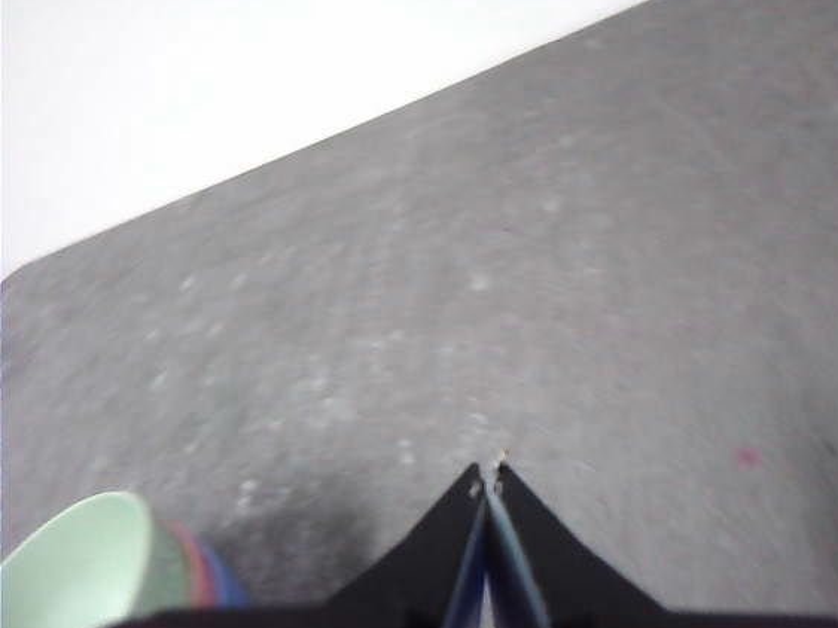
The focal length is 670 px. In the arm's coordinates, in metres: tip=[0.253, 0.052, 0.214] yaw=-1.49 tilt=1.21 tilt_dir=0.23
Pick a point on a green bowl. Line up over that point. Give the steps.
Green bowl: at (67, 584)
Going straight down, the gripper lands: below the picture
Gap right in the picture ~ -0.286 m
Gap up in the picture ~ 0.090 m
Picture right, in the arm's axes = (cos(yaw), sin(yaw)) = (cos(-1.49), sin(-1.49)) = (0.081, -0.997)
Picture up, in the arm's axes = (-sin(yaw), cos(yaw)) = (0.997, 0.081)
Move = gap right * picture right + gap up * picture up = -0.286 * (0.081, -0.997) + 0.090 * (0.997, 0.081) = (0.067, 0.292) m
Goal = tip + move = (0.253, 0.052) + (0.067, 0.292) = (0.320, 0.344) m
Length of the move = sqrt(0.067**2 + 0.292**2) = 0.300 m
Lined up before moving (within 0.02 m)? 0.300 >= 0.02, so no
